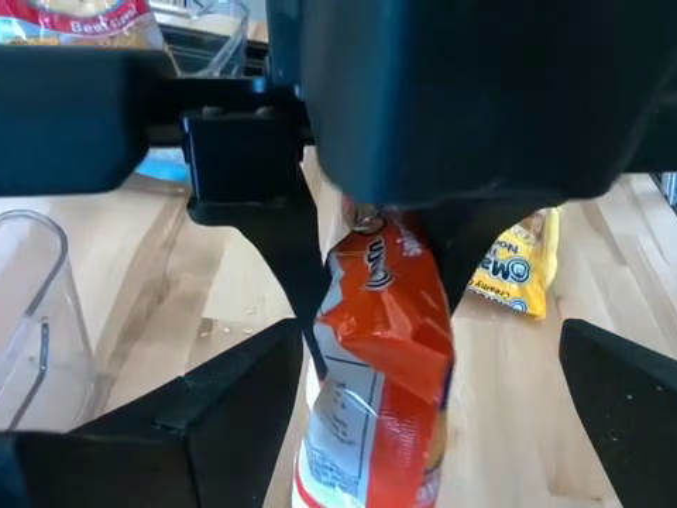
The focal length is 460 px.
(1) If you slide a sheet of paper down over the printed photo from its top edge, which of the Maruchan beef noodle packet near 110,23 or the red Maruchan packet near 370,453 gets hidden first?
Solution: The Maruchan beef noodle packet.
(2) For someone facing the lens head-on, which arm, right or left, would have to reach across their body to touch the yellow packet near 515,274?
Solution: Right.
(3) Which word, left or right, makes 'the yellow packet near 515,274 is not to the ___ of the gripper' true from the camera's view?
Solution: Left.
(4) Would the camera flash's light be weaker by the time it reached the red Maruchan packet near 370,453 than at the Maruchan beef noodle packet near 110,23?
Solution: No.
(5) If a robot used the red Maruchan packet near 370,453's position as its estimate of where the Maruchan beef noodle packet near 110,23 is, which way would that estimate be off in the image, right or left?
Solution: Right.
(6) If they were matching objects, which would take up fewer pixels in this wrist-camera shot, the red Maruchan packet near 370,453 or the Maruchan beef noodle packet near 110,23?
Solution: The Maruchan beef noodle packet.
